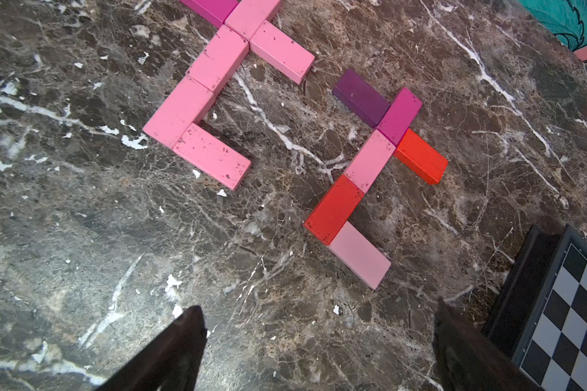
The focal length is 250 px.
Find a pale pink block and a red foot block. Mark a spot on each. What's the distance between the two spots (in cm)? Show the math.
Pale pink block: at (272, 44), depth ≈ 25.1 cm
Red foot block: at (341, 199), depth ≈ 24.4 cm
Offset across the image ≈ 16.0 cm
Depth offset = 25.1 - 24.4 = 0.7 cm
Distance = √(offset across the image² + depth offset²) = √(16.0² + 0.7²) = 16.0 cm
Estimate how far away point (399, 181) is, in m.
0.279
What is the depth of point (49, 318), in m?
0.189
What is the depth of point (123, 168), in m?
0.215
